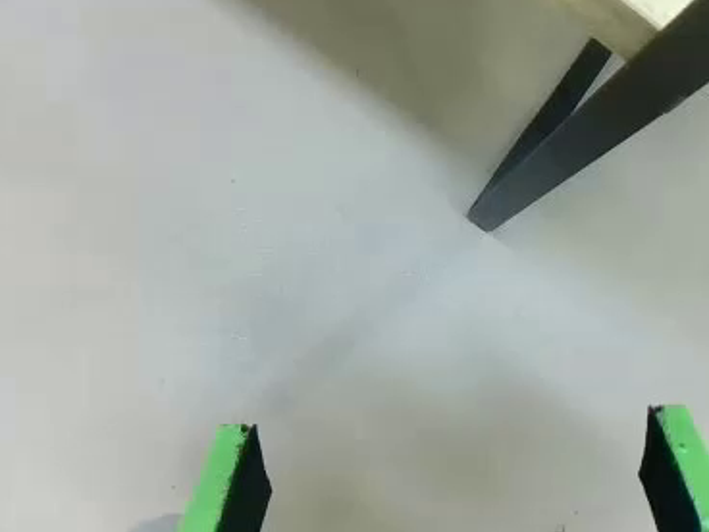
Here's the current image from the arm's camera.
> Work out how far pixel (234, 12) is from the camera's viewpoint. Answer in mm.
258
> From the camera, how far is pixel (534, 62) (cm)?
25.8
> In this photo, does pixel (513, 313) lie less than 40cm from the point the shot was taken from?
yep
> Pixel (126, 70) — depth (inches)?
10.1
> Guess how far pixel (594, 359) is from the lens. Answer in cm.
24.8
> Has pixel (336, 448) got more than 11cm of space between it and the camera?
yep
